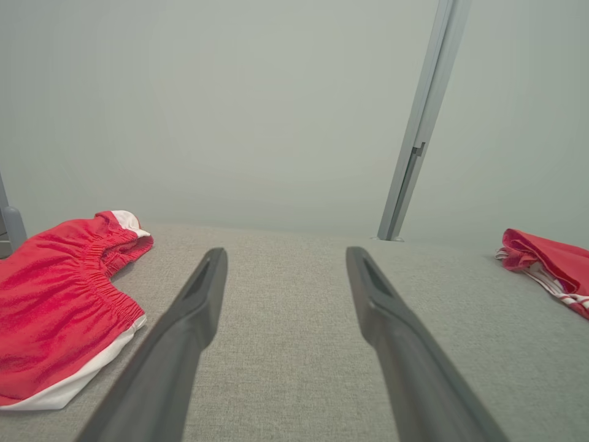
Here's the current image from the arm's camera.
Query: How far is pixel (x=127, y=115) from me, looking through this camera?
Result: 66.3 centimetres
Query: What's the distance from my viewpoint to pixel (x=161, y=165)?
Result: 71.2 centimetres
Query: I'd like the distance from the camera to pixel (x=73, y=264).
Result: 26.8 centimetres
